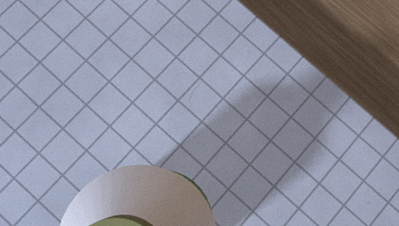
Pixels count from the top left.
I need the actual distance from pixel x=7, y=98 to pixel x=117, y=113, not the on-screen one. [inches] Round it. 3 in
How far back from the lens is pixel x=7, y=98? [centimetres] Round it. 30 cm
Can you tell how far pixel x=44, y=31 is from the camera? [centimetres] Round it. 30 cm
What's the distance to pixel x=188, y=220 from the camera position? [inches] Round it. 6 in
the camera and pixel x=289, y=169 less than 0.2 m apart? no
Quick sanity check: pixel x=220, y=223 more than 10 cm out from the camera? yes
